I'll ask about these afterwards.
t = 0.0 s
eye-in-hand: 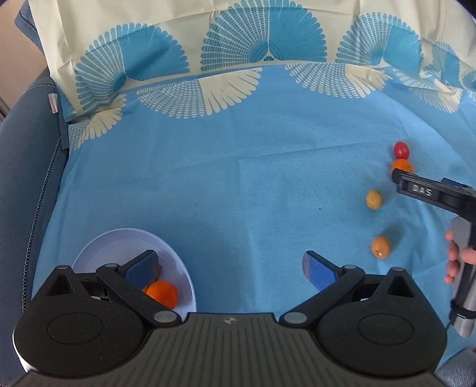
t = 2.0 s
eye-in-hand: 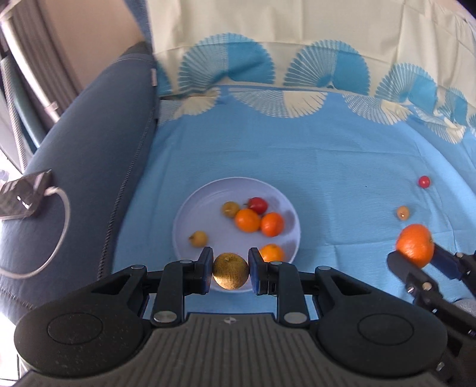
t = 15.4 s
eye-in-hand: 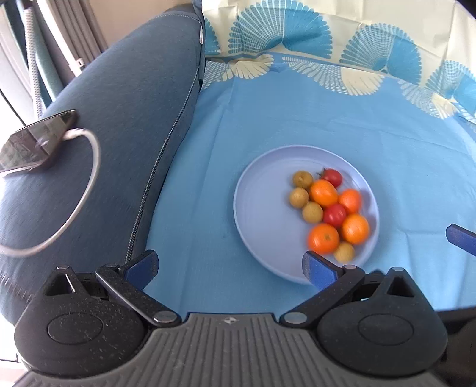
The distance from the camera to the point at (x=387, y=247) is 25.0 cm.
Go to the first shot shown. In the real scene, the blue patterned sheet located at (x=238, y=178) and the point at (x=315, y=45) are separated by 35.1 cm, point to point.
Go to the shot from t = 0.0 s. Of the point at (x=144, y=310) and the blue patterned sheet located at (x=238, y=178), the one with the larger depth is the blue patterned sheet located at (x=238, y=178).
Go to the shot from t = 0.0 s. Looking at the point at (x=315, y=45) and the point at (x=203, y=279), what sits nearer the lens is the point at (x=203, y=279).
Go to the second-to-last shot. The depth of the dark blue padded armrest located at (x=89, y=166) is 30.8 cm.
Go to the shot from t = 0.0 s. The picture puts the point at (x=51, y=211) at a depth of 32.7 cm.
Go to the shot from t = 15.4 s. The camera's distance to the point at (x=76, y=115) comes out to 18.0 cm.
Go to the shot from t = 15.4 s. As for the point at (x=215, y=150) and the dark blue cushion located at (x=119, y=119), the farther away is the point at (x=215, y=150).
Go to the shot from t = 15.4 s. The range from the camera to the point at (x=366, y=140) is 34.6 cm.
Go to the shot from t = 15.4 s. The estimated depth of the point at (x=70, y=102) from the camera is 21.2 cm.
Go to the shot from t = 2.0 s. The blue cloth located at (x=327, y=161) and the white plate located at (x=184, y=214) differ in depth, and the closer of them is the white plate.
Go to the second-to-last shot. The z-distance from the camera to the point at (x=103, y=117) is 36.0 cm.
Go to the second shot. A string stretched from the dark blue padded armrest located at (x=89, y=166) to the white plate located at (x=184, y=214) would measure 18.3 cm.
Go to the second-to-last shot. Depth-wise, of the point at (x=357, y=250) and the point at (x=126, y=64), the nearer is the point at (x=357, y=250).
